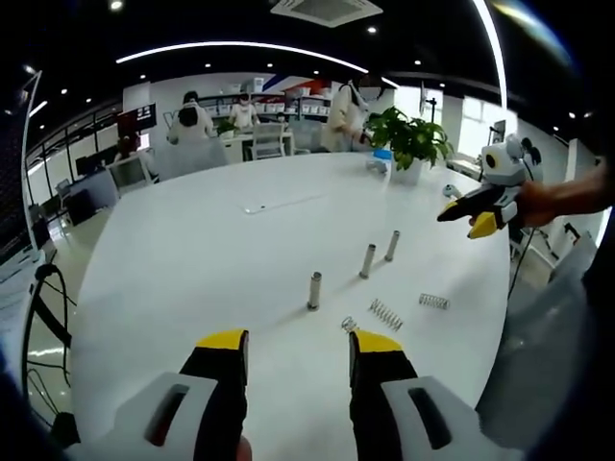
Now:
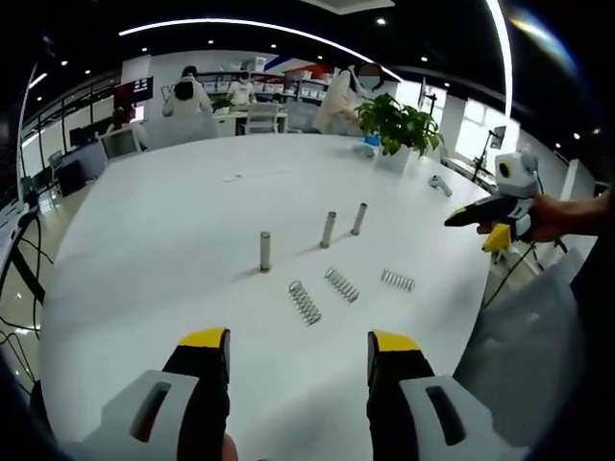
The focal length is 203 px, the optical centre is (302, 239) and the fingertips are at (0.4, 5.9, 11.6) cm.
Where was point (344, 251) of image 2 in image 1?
[383, 279]
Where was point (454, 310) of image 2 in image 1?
[481, 321]
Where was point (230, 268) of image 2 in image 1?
[271, 308]
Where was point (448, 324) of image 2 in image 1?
[479, 335]
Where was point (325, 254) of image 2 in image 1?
[366, 284]
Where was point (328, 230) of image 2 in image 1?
[367, 262]
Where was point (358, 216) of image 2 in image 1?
[392, 243]
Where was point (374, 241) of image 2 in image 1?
[407, 266]
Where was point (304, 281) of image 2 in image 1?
[353, 316]
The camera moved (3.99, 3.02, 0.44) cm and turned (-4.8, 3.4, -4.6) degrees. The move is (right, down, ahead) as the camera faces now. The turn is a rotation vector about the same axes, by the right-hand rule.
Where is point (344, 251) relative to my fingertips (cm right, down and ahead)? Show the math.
In image 1: (383, 279)
Lens distortion: too large to triangulate
Depth ≈ 31.1 cm
Right of the camera ≈ 6.6 cm
Down from the camera ≈ 1.9 cm
From the fingertips = (right, down, depth) − fingertips = (6.6, 1.9, 31.1) − (0.4, 5.9, 11.6) = (6.2, -4.0, 19.5) cm
Is that point where the fingertips would close? no
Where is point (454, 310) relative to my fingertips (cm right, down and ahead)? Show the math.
In image 1: (481, 321)
Lens distortion: too large to triangulate
Depth ≈ 23.1 cm
Right of the camera ≈ 23.1 cm
Down from the camera ≈ 10.9 cm
From the fingertips = (right, down, depth) − fingertips = (23.1, 10.9, 23.1) − (0.4, 5.9, 11.6) = (22.7, 5.0, 11.5) cm
Is that point where the fingertips would close? no
